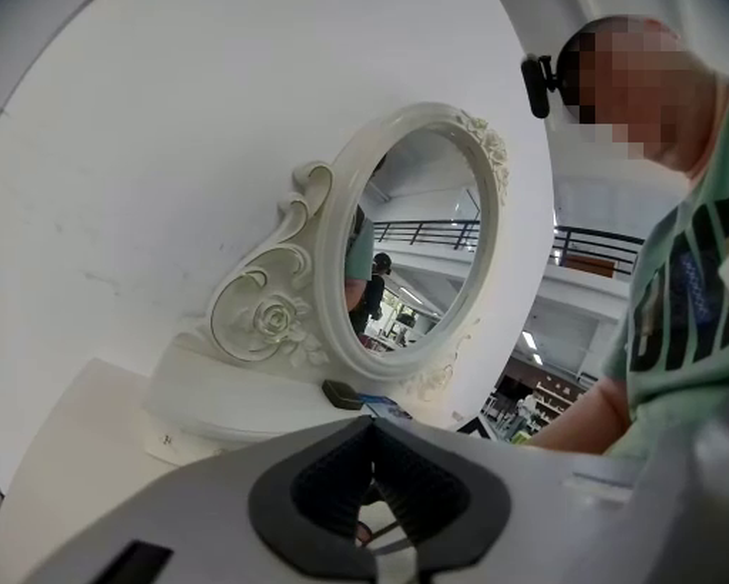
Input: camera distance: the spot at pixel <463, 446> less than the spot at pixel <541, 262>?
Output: yep
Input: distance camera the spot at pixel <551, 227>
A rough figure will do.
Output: 43 in
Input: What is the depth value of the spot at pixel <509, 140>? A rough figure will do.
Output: 22 in
